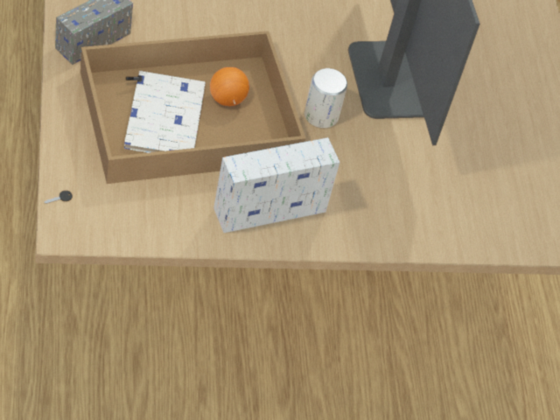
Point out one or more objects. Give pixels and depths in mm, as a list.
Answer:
- monitor [430,57]: 2822 mm
- can [325,98]: 2894 mm

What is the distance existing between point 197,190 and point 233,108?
0.231 m

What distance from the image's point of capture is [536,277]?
149.72 inches

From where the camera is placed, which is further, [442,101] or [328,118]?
[328,118]

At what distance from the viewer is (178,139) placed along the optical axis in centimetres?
287.3

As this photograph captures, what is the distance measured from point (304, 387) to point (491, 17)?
39.50 inches

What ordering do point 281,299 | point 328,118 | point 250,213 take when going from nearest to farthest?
point 250,213
point 328,118
point 281,299

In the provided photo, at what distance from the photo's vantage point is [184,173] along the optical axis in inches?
111.73

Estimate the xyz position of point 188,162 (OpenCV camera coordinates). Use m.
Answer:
(-0.181, -0.094, 2.812)

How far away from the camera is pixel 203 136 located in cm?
290.7

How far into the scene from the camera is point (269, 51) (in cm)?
300.5

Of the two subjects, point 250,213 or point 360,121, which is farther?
point 360,121

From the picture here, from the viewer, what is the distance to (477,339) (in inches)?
143.87

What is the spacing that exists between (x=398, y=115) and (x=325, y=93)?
0.206 metres

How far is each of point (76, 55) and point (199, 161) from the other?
1.233 ft

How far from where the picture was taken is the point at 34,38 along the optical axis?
4.063 metres

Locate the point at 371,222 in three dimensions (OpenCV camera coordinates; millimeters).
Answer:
(183, 25, 2838)

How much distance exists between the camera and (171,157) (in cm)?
278.5
